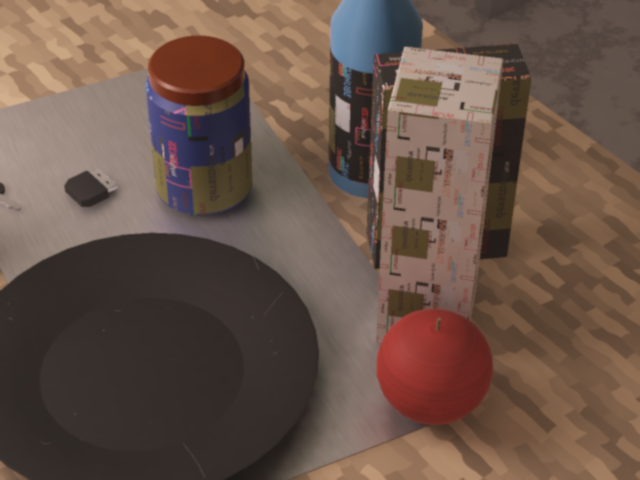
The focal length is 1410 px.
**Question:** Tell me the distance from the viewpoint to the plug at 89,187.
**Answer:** The depth is 1109 mm.

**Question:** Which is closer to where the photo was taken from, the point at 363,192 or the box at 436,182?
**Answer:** It's the box at 436,182.

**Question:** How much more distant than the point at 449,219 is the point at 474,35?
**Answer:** Estimated 1852 mm.

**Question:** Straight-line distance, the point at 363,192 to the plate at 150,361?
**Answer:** roughly 236 mm

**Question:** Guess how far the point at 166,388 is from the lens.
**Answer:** That's 966 mm.

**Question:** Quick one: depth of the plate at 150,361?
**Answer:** The depth is 984 mm.

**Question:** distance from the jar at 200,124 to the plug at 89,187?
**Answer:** roughly 130 mm

